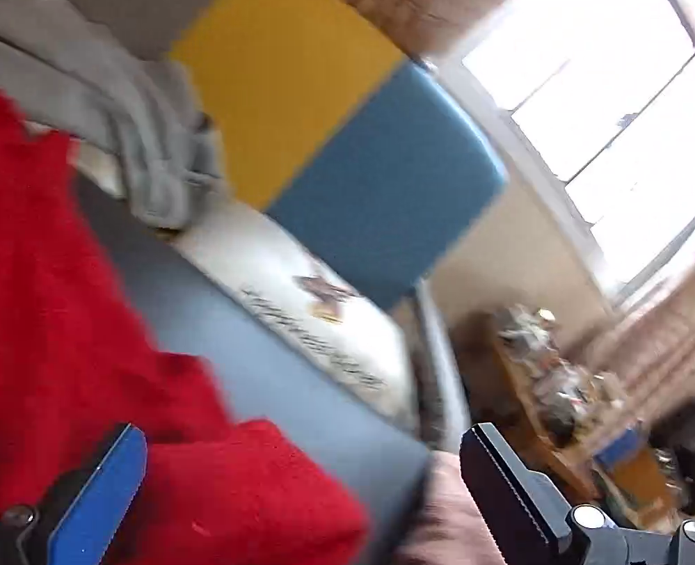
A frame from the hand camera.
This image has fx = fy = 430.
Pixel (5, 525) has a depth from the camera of 5.2 cm.
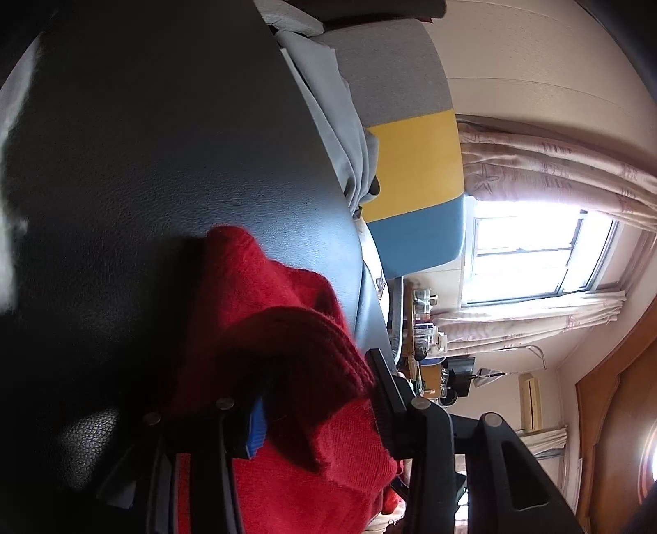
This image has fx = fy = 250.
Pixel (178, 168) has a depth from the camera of 11.5 cm.
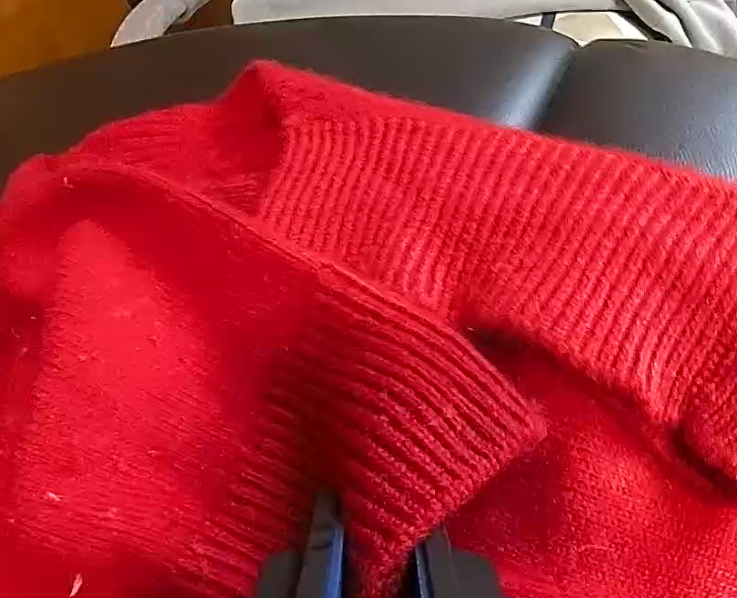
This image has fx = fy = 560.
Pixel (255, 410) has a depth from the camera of 14.0 cm.
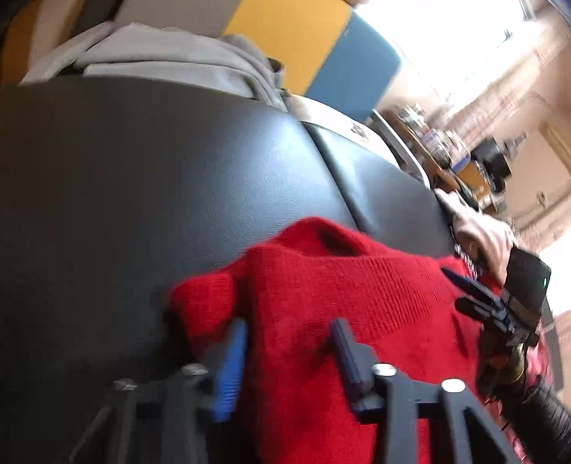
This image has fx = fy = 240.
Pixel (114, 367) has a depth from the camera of 9.1 cm.
